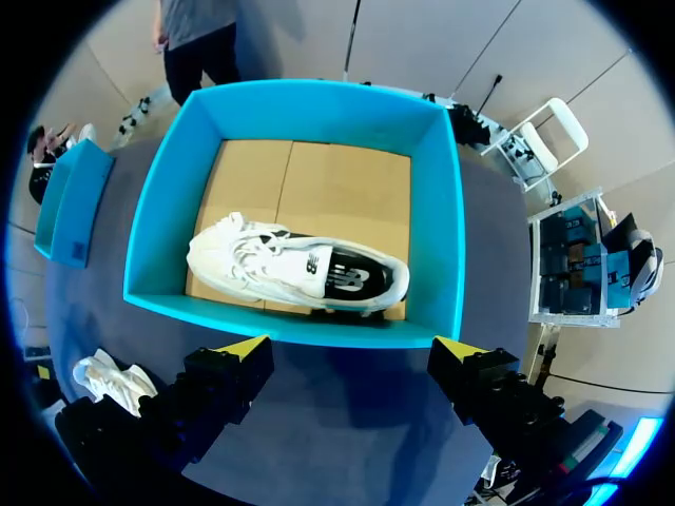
1. To place the white tongue at the shoebox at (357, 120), would a person move it down or up in the picture?
Up
2. Going by the photo, to move the shoe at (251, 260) to where the shoebox is, would you go right or left?
Right
3. Is the width of the shoe small enough for fingers that open to 9 centimetres?
Yes
4. On the screen, which way vertically is the shoe from the shoebox? Up or down?
Down
